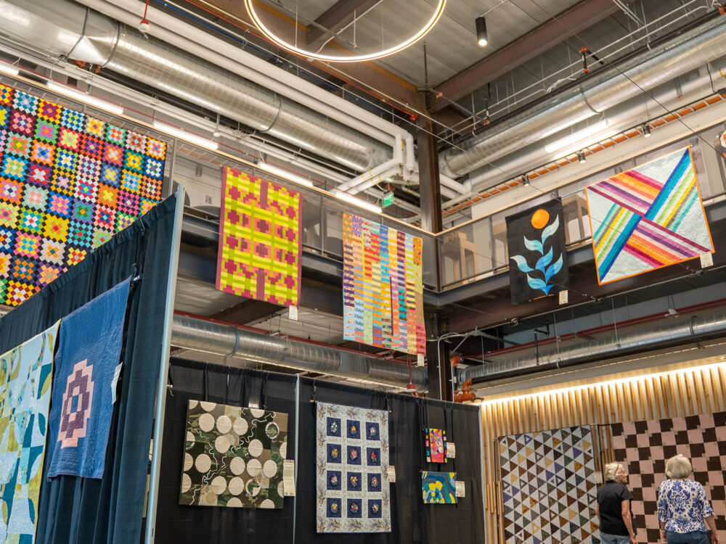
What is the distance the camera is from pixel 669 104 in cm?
1195

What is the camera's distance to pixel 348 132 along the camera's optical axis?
12625 millimetres

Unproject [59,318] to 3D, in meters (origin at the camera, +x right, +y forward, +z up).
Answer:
(-2.33, 4.87, -0.36)

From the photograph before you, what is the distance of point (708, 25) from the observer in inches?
405

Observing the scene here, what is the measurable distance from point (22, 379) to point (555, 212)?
734cm

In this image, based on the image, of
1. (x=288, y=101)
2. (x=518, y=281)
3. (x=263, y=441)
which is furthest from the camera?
(x=288, y=101)

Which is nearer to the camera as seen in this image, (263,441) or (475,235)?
(263,441)

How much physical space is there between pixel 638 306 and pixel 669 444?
345 cm

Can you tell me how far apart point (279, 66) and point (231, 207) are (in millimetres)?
5322

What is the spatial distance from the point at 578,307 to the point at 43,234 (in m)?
10.3

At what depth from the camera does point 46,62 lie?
10.4 m

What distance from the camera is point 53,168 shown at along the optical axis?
784 centimetres

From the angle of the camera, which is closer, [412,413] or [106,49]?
[412,413]

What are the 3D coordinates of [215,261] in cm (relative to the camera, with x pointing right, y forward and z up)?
(-205, 885, 15)

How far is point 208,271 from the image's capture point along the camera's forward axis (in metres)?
8.70

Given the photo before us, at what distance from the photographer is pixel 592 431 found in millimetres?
11953

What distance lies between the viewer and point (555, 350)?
1219 cm

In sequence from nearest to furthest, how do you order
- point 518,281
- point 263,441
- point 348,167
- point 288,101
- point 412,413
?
point 263,441 < point 412,413 < point 518,281 < point 288,101 < point 348,167

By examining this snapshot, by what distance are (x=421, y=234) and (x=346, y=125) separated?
326 centimetres

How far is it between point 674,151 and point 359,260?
4596 mm

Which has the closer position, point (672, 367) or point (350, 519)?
point (350, 519)

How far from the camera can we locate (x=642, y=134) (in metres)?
12.8

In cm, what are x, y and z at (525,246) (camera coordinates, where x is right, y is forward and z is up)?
(247, 966, 38)
